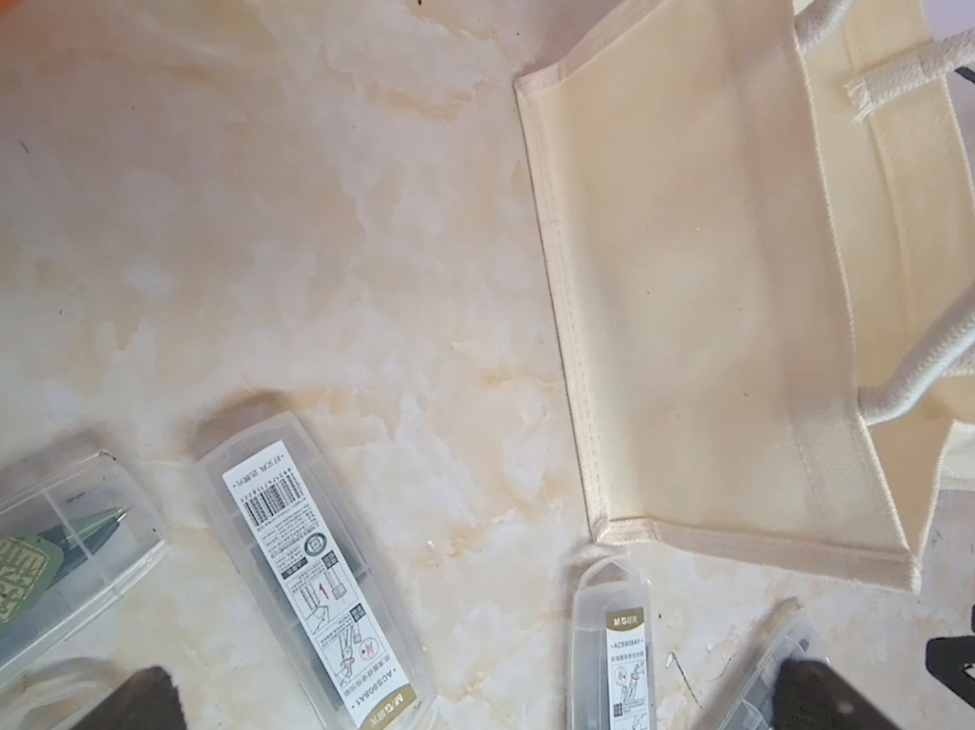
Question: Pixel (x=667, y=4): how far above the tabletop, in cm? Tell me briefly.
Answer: Measured up from the tabletop, pixel (x=667, y=4) is at 9.8 cm.

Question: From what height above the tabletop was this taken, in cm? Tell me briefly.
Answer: The camera is 26.6 cm above the tabletop.

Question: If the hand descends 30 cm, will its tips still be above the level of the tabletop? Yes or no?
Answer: no

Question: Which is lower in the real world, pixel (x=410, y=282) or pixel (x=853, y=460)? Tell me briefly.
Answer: Of pixel (x=410, y=282) and pixel (x=853, y=460), pixel (x=410, y=282) is lower.

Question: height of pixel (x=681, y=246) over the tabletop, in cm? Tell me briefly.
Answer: Relative to the tabletop, the height of pixel (x=681, y=246) is 8.3 cm.

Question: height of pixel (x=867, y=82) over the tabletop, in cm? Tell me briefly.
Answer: Relative to the tabletop, the height of pixel (x=867, y=82) is 12.3 cm.

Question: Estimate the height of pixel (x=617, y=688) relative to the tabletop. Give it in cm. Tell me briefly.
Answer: Pixel (x=617, y=688) is 1.8 cm above the tabletop.

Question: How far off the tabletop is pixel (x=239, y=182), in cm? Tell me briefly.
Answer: Relative to the tabletop, the height of pixel (x=239, y=182) is 0.0 cm.

